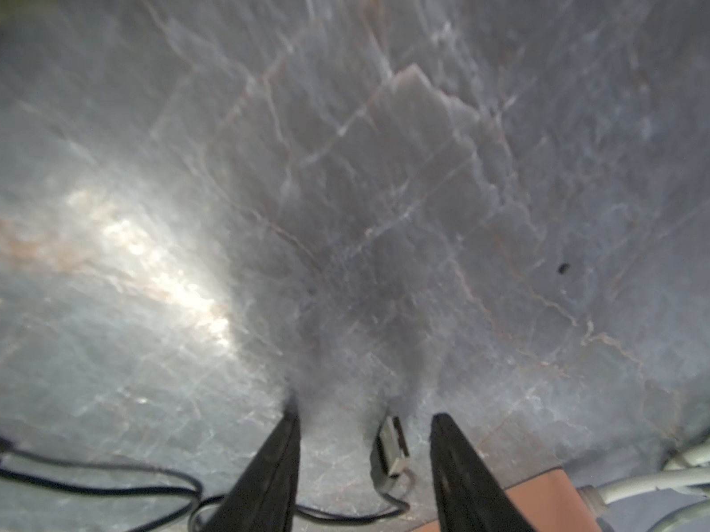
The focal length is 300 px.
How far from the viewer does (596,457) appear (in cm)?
16.1

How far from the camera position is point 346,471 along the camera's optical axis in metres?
0.12

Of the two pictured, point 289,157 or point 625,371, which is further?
point 625,371

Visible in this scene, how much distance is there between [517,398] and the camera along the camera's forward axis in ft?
0.38

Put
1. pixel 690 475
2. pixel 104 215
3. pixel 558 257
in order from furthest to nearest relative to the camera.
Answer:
pixel 690 475 → pixel 558 257 → pixel 104 215

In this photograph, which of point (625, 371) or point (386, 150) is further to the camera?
point (625, 371)

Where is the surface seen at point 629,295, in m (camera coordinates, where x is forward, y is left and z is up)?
(0.097, -0.090, -0.009)

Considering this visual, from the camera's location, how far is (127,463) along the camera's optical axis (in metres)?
0.09

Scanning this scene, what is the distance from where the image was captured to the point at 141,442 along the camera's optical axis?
0.293ft

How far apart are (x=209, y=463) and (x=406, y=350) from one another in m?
0.07

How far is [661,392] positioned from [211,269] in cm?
19.6

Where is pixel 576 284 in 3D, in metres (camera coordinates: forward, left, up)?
(0.090, -0.068, -0.005)

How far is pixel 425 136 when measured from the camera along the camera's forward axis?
0.06 metres

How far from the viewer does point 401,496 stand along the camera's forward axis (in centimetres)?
13.9

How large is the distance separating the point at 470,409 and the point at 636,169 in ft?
0.29

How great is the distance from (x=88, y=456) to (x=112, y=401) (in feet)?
0.08

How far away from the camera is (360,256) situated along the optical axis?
7.1cm
